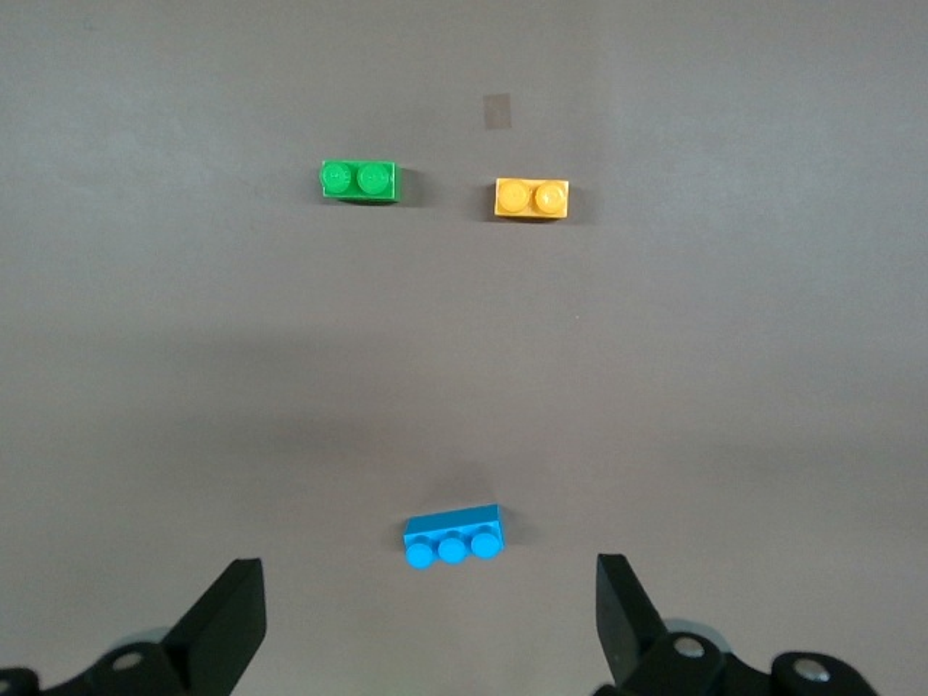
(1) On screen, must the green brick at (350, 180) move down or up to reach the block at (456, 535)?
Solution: Down.
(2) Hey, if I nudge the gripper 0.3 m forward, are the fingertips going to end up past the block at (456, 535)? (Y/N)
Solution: N.
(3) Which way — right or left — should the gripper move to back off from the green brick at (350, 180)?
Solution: Right.
